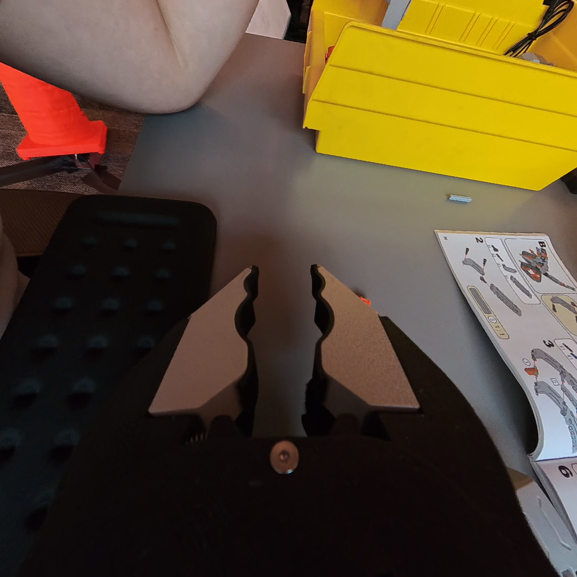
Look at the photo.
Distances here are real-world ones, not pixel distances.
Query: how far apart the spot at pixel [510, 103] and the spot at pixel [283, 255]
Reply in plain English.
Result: Estimated: 22.0 centimeters.
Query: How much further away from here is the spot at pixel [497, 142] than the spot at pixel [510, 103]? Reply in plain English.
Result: By about 3.2 centimeters.
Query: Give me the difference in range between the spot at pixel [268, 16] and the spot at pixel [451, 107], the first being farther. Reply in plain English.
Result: The spot at pixel [268, 16] is farther by 76.4 centimeters.
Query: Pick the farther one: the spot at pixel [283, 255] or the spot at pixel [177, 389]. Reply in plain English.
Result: That would be the spot at pixel [283, 255].
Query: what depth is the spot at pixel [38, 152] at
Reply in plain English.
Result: 93.7 centimeters from the camera.
